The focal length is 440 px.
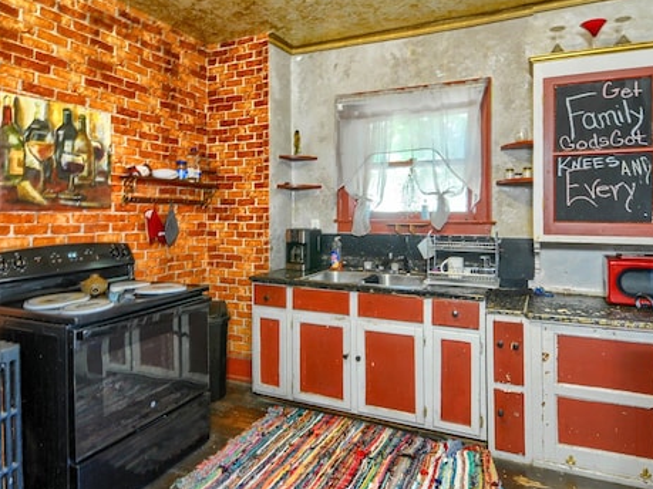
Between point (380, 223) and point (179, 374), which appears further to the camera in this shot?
point (380, 223)

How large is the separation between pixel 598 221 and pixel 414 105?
1539mm

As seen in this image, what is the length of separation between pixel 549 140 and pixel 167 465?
2808 mm

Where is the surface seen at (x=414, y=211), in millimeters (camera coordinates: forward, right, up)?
(3387, 685, 257)

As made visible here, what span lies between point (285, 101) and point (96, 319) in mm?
2450

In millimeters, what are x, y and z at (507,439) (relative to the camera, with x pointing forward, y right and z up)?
(2418, 1014, -1094)

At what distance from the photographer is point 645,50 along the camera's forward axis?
2346 millimetres

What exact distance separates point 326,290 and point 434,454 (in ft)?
3.92

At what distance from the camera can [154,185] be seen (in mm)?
3301

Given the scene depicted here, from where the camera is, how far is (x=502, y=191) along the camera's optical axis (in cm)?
311

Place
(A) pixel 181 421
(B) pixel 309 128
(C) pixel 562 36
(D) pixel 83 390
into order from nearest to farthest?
(D) pixel 83 390 < (A) pixel 181 421 < (C) pixel 562 36 < (B) pixel 309 128

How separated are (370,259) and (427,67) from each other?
60.0 inches

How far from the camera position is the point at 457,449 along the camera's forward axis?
2516mm

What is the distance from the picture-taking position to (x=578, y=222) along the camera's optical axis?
2.50 meters

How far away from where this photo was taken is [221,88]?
3.74 m

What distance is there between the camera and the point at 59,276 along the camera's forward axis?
244 cm

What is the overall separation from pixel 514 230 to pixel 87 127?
288 centimetres

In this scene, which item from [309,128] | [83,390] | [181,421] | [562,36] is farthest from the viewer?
[309,128]

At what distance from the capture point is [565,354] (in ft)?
7.45

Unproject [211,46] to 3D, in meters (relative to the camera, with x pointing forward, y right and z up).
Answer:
(3.75, -0.95, 1.65)

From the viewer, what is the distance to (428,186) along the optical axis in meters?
3.31

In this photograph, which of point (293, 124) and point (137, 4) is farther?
point (293, 124)

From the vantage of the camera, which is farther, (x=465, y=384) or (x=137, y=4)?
(x=137, y=4)
